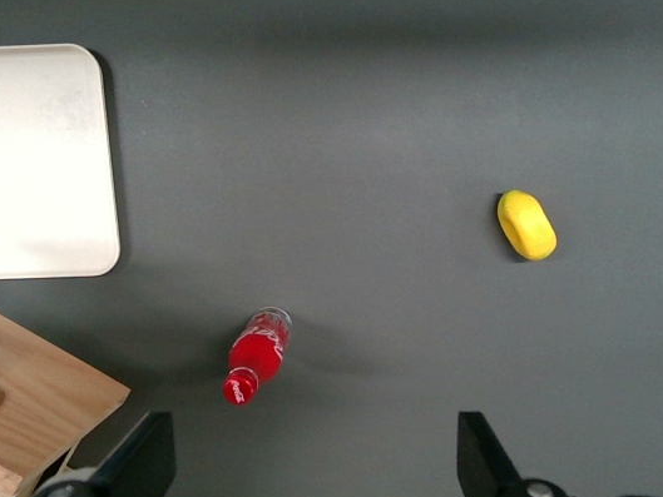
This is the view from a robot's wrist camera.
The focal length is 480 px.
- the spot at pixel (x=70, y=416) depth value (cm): 37.1
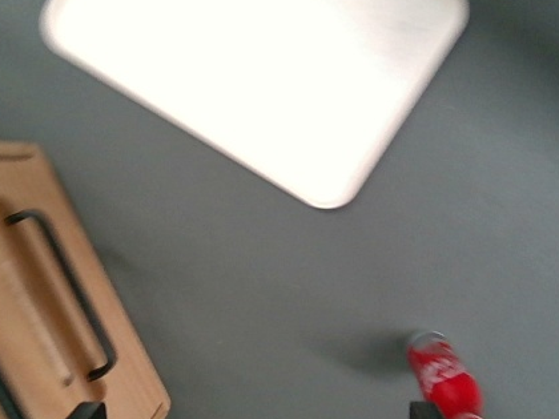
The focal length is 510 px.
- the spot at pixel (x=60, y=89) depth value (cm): 57.7
